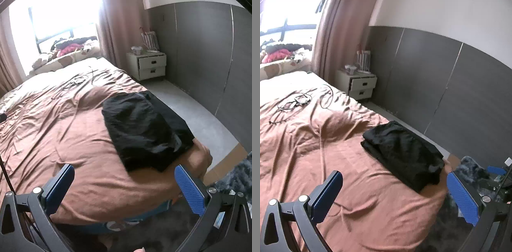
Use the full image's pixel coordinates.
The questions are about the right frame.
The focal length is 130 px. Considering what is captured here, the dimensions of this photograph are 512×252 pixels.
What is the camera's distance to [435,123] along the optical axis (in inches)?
50.28

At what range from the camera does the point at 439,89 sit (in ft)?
3.704

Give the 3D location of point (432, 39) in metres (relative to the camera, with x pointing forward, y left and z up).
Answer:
(0.988, -0.448, 0.887)

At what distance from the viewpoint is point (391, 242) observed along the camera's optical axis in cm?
21.4

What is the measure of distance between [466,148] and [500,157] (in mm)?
427

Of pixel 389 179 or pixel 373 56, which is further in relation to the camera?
pixel 373 56

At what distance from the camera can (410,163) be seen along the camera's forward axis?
408 mm

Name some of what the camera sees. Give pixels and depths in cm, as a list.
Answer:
- brown cover (300,156): 36.4 cm

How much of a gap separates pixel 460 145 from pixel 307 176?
133.5cm

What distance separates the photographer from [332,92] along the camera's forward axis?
808 mm

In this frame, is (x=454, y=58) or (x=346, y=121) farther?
(x=454, y=58)

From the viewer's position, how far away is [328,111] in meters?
0.552

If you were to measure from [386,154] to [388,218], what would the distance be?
8.30 inches

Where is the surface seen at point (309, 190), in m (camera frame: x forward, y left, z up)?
(0.279, 0.225, -0.181)

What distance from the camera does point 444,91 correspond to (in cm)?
110.4

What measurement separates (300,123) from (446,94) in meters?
1.190

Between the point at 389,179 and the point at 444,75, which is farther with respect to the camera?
the point at 444,75

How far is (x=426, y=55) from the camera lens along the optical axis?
1.093 metres
